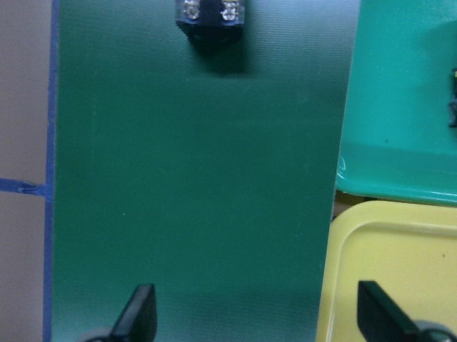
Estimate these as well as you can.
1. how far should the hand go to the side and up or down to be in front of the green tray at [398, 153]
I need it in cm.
11.0 cm right; 6.1 cm up
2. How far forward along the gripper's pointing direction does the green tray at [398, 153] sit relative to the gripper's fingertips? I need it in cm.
~8.7 cm
